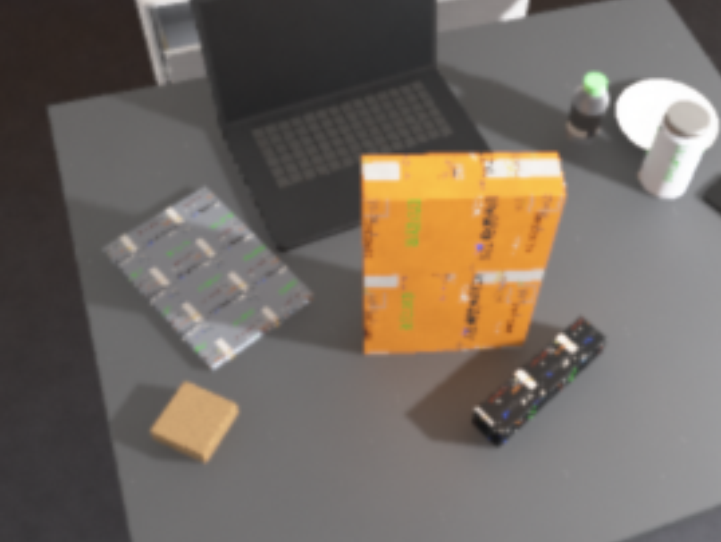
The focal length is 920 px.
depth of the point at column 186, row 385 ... 109.6 centimetres.
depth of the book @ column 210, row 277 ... 119.4 centimetres.
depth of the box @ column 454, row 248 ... 96.0 centimetres.
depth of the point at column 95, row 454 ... 204.1 centimetres.
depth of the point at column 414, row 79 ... 139.0 centimetres.
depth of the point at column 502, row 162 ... 91.5 centimetres.
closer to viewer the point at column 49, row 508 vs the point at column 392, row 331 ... The point at column 392, row 331.
